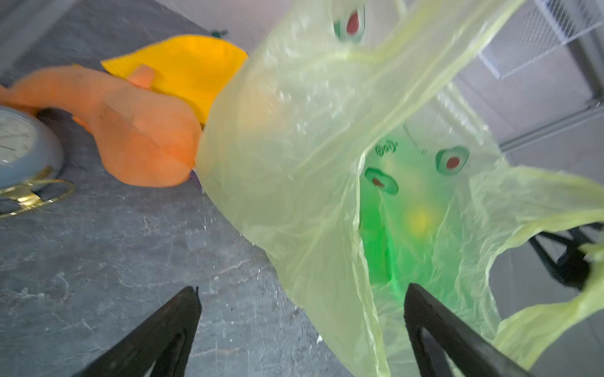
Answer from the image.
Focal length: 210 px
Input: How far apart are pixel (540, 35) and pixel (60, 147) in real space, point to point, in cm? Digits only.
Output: 73.5
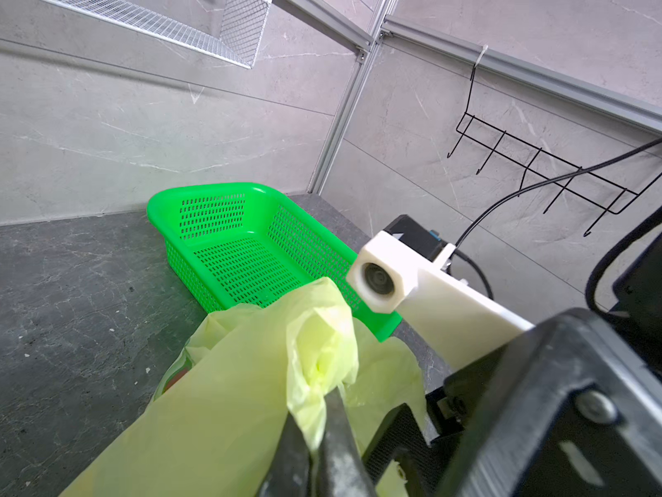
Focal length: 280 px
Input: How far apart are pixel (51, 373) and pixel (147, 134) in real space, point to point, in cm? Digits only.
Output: 36.0
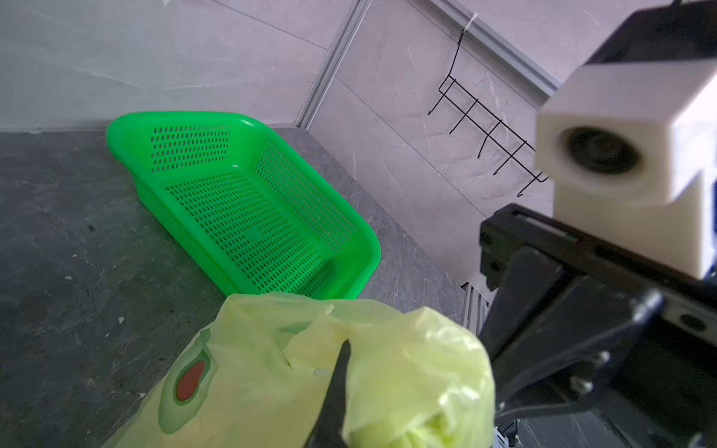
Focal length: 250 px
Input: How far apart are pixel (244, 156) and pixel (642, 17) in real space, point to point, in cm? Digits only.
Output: 54.9
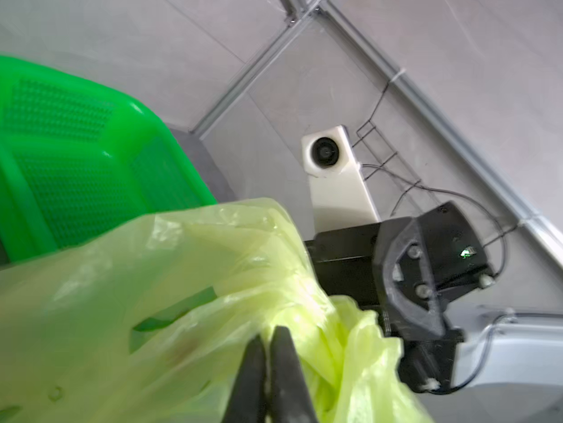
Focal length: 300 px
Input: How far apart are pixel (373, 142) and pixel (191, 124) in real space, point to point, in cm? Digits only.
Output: 50.1
